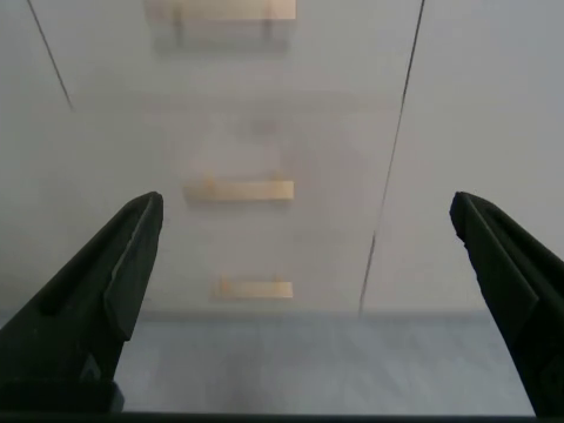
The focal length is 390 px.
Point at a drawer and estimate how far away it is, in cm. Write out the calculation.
Pixel: (315, 59)
Edge pixels: (52, 55), (409, 55)
Size in the image = 409 − 52 = 357 px
True size ≈ 39.5 cm
Depth = focal length × true size ÷ size in the image = 390 × 39.5 ÷ 357 = 43.2 cm
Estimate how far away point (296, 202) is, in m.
0.574
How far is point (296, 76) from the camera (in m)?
0.440
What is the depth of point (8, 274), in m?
0.708
